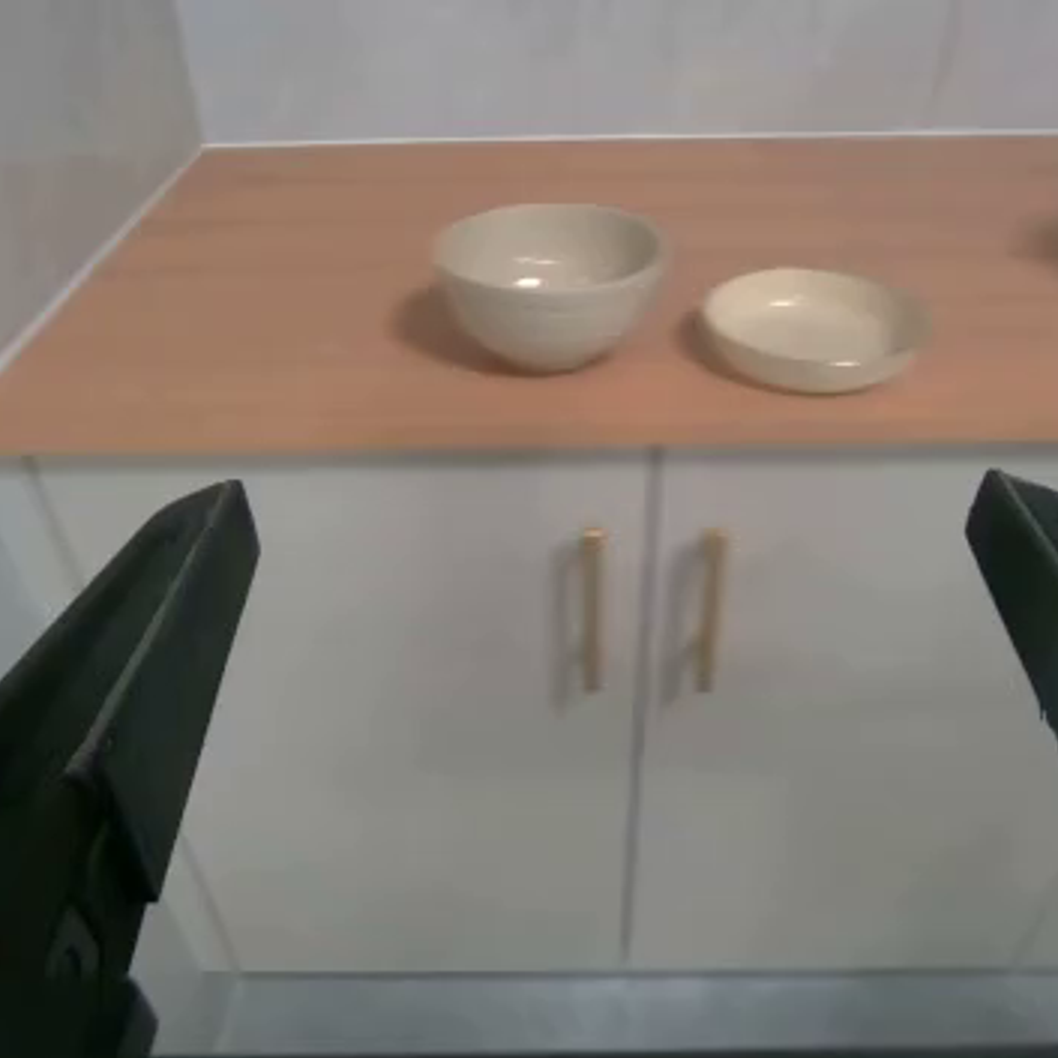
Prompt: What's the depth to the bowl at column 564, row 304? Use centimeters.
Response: That's 52.7 centimeters.

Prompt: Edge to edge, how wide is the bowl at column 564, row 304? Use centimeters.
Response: Somewhere near 11.9 centimeters.

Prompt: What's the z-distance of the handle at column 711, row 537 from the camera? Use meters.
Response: Somewhere near 0.609 meters.

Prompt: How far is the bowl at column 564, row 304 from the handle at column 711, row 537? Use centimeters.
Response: Roughly 17.6 centimeters.

